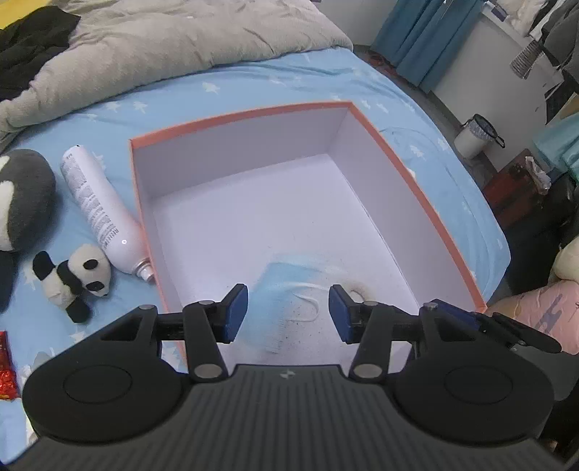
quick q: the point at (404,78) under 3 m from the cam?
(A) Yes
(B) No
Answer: A
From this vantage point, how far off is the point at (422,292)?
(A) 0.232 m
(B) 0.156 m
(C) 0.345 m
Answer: C
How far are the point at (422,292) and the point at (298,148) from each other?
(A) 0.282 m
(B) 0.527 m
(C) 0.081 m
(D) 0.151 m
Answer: A
